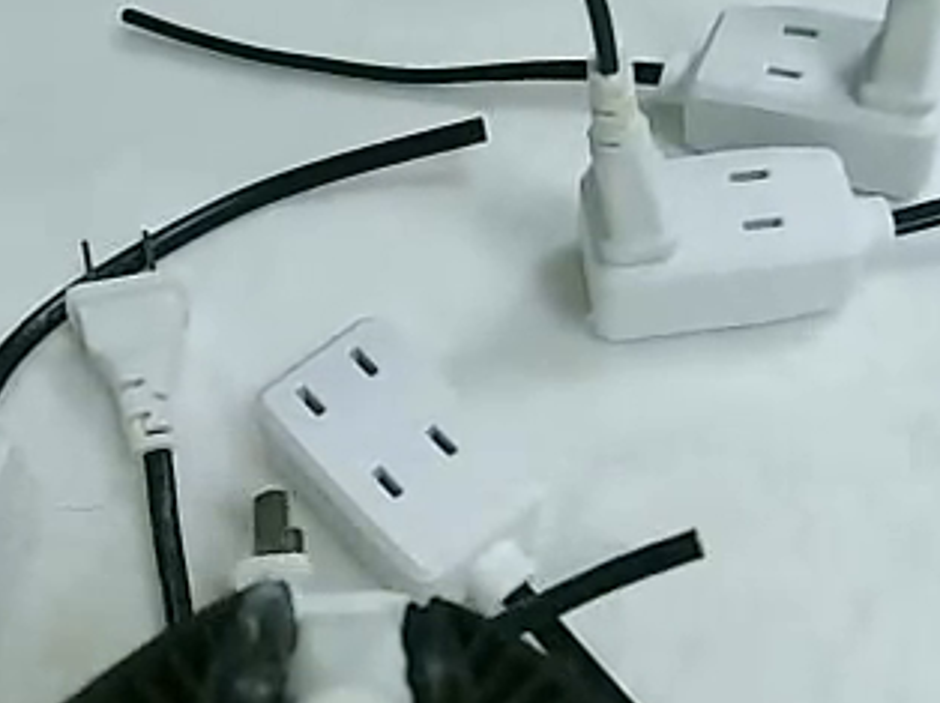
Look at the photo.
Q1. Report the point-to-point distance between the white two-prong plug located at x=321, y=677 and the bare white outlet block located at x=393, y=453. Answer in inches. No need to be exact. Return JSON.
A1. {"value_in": 4}

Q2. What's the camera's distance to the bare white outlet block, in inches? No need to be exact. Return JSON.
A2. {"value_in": 9}

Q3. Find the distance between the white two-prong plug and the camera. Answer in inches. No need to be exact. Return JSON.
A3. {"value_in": 5}

